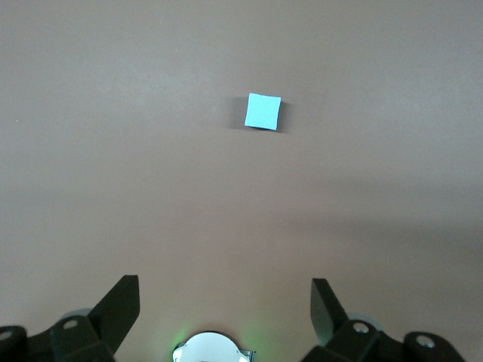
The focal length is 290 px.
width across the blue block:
5.7 cm.
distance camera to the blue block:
53.8 cm.
